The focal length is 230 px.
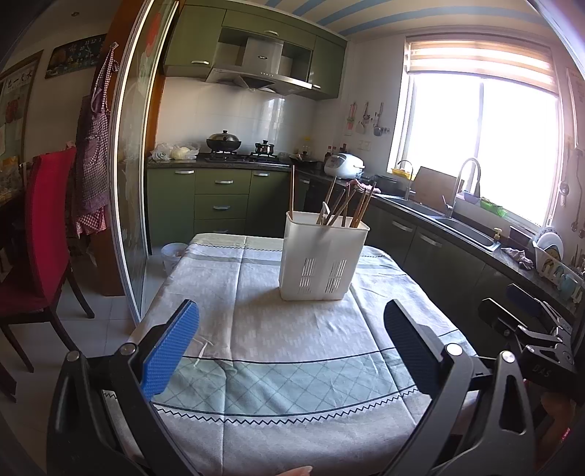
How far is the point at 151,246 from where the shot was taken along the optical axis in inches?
65.19

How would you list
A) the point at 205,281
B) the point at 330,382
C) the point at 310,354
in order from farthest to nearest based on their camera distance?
the point at 205,281
the point at 310,354
the point at 330,382

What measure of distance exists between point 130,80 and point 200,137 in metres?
1.37

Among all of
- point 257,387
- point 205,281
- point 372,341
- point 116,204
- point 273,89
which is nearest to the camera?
point 257,387

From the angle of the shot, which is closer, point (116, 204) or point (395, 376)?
point (395, 376)

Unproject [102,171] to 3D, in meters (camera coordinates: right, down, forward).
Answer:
(-0.918, -0.332, 0.777)

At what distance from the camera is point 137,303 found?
0.97m

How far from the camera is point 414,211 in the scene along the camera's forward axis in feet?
3.40

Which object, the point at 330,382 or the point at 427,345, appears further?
the point at 330,382

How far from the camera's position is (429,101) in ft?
4.41

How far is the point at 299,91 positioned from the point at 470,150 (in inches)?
67.72

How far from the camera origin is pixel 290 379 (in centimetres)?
25.7

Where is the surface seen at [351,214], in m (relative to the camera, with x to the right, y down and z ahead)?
(0.384, -0.164, 1.388)

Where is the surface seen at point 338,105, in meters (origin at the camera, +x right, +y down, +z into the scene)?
(0.502, -1.425, 2.046)

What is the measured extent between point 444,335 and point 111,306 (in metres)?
1.63

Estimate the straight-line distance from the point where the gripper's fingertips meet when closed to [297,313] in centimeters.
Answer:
27.2

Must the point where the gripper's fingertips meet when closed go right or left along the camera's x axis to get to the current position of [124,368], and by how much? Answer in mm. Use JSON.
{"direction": "left", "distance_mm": 58}

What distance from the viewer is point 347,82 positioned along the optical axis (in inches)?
74.18

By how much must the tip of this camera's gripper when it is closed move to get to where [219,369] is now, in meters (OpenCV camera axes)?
(-0.093, 0.135, 0.119)

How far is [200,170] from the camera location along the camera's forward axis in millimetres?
1589

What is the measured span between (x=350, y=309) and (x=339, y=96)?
2.32 m

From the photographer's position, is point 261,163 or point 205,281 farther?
point 261,163

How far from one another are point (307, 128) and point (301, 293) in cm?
244.8

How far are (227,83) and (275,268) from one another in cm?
213.0

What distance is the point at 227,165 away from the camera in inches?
66.12

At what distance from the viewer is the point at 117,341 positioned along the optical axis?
2.787ft

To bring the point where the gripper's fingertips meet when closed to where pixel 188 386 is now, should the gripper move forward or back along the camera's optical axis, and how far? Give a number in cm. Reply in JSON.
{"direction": "forward", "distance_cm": 8.2}
